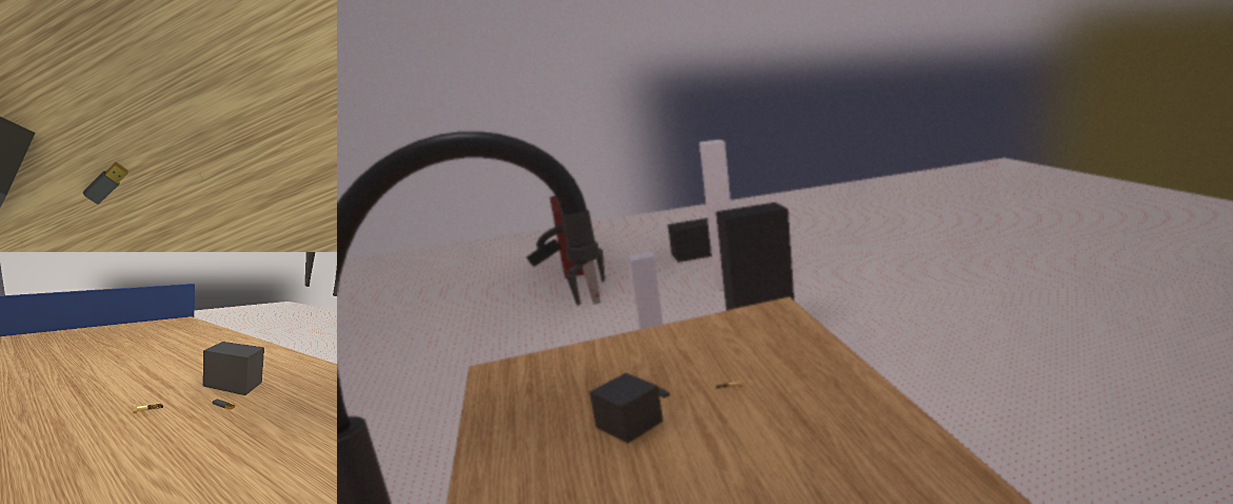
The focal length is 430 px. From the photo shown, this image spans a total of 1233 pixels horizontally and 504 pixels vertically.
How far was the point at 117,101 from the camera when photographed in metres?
0.284

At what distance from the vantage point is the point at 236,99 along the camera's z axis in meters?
0.287

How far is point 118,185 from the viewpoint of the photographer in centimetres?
31.1

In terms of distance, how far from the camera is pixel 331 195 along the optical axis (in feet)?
1.083

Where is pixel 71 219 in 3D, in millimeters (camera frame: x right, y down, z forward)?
(-76, 73, 333)

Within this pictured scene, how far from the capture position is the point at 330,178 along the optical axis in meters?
0.322

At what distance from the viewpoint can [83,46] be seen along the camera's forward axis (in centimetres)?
26.5

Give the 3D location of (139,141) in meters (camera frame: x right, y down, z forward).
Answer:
(-0.021, 0.011, 0.300)

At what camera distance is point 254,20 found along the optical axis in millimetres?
261

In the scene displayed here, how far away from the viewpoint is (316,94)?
0.288 m

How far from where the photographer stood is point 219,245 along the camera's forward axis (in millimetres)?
352
